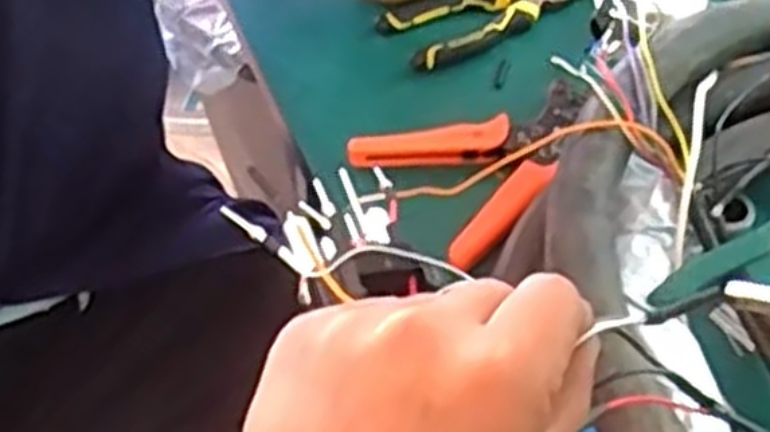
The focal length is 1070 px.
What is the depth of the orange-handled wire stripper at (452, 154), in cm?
73.5
